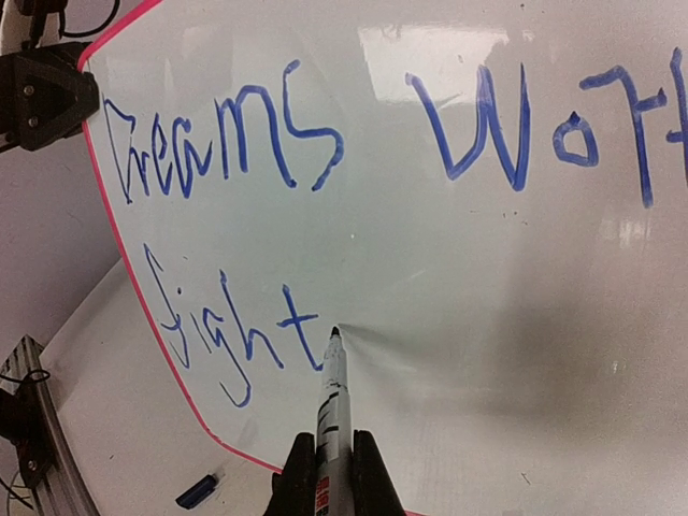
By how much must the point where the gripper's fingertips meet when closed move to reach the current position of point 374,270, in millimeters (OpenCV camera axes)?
(12, -47, 38)

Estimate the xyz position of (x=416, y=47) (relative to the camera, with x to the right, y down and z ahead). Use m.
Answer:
(0.023, -0.059, 0.091)

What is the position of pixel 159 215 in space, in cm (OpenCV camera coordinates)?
(-9.1, -2.2, 17.6)

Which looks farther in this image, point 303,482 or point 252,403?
point 252,403

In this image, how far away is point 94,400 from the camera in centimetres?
38.2

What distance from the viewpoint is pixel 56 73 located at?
151mm

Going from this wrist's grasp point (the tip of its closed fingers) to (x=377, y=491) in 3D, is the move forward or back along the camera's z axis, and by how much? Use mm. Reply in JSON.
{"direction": "back", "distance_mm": 29}

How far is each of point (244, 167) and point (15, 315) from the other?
633mm

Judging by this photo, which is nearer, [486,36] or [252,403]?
[486,36]

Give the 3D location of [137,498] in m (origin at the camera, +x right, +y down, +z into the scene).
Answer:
(-0.196, 0.237, 0.277)

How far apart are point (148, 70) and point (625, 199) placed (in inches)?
7.38

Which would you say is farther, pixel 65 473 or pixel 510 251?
pixel 65 473

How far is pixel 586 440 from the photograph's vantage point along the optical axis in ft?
0.393

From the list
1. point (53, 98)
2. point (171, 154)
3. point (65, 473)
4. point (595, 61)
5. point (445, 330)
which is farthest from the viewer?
point (65, 473)

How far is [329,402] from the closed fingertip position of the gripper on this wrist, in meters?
0.020

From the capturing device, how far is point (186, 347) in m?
0.222

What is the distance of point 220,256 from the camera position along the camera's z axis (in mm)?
166

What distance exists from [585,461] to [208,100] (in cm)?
22.5

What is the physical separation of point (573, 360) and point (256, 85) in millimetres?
149

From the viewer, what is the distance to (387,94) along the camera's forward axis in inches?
3.99

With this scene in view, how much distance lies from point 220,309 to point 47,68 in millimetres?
177

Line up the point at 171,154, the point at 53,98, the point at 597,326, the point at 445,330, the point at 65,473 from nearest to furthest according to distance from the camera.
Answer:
the point at 597,326 → the point at 445,330 → the point at 171,154 → the point at 53,98 → the point at 65,473

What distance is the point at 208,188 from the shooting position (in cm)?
15.2

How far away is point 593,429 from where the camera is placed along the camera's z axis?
11.6 cm

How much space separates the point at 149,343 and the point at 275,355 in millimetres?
317

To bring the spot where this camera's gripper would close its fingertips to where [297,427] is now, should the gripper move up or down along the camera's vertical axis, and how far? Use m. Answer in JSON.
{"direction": "down", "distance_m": 0.049}

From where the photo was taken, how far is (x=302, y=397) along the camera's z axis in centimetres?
18.7
